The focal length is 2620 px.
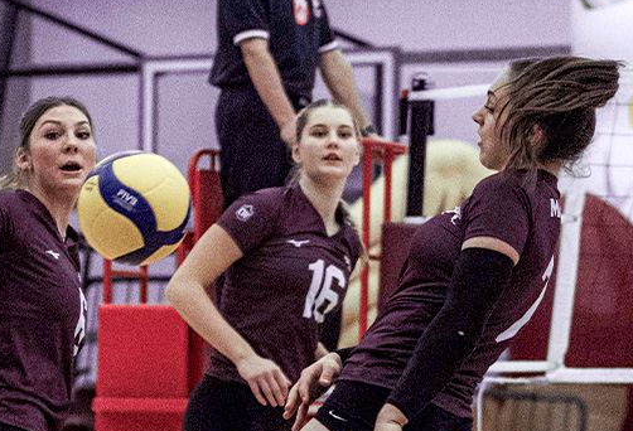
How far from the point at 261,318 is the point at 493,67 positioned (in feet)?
42.2

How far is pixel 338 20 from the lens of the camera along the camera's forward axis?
74.8 feet

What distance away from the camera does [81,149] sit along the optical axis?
20.4 feet

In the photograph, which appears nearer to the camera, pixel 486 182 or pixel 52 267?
pixel 486 182

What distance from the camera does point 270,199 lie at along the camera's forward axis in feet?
24.4

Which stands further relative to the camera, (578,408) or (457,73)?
(457,73)

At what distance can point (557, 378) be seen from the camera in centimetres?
1078

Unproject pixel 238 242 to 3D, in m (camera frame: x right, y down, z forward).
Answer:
(-0.22, 0.08, 7.29)

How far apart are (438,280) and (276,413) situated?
2449 mm

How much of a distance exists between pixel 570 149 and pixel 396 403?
2.32ft

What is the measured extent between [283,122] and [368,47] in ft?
28.9

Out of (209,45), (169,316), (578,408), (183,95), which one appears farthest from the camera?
(209,45)

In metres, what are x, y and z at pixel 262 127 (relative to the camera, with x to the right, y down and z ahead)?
(-0.19, -0.31, 9.25)

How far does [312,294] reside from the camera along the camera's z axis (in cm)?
745

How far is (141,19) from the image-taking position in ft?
77.1

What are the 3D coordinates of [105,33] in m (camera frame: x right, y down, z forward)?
(-1.90, -1.64, 23.63)

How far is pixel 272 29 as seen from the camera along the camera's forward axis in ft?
31.4

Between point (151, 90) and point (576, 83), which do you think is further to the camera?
point (151, 90)

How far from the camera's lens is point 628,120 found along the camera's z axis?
16010 millimetres

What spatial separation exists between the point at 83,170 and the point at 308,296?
1327 mm

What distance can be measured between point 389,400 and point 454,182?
10.2 meters

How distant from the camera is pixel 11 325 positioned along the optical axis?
5807 mm

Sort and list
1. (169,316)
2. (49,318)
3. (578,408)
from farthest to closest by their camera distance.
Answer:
(578,408)
(169,316)
(49,318)
